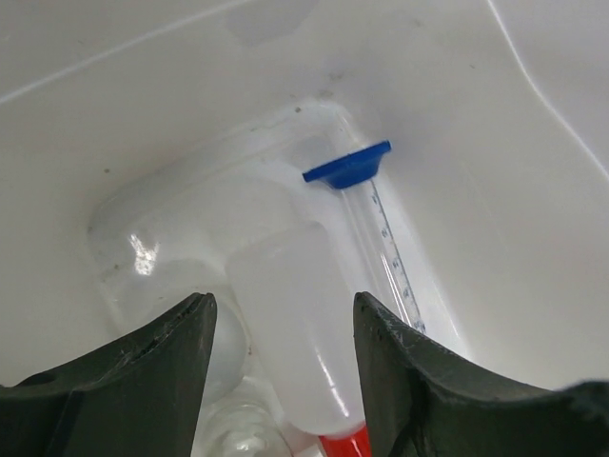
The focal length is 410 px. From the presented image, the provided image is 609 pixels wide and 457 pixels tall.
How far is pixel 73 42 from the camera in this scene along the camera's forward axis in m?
0.235

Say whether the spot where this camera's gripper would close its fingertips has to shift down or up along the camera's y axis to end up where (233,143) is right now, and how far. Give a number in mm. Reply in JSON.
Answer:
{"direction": "up", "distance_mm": 79}

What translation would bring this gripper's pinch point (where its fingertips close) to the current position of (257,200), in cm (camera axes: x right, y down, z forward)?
(-2.2, -4.3, 11.0)

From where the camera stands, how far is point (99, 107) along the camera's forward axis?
0.777 feet

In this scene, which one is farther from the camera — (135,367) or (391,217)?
(391,217)

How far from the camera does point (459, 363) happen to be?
0.084m

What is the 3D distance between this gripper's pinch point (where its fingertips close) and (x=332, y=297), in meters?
0.111

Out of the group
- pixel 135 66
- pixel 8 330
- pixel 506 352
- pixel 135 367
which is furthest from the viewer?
pixel 506 352

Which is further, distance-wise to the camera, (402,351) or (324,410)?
(324,410)

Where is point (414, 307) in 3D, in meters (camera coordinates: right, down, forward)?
(0.073, 0.053, 0.272)

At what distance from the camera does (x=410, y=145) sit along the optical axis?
10.98 inches

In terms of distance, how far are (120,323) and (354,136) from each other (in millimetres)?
187

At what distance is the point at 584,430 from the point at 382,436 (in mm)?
71

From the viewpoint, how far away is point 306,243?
261 mm

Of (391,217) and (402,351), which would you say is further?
(391,217)

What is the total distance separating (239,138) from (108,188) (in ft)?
0.271

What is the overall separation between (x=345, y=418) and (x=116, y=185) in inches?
7.63

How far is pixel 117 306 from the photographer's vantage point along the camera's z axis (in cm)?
23.5

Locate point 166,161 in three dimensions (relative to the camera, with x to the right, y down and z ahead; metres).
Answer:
(-0.082, -0.040, 0.245)

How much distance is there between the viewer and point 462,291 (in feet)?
0.898

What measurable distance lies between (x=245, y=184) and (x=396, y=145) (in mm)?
106

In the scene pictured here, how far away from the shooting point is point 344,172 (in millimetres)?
256

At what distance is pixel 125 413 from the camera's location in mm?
72

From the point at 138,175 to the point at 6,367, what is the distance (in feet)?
0.415

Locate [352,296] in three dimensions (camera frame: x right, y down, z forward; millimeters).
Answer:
(30, 43, 259)

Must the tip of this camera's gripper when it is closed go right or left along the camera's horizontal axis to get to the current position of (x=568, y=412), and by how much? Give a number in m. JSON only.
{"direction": "right", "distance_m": 0.031}

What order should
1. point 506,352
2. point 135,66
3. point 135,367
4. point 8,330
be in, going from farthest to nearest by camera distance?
point 506,352
point 135,66
point 8,330
point 135,367
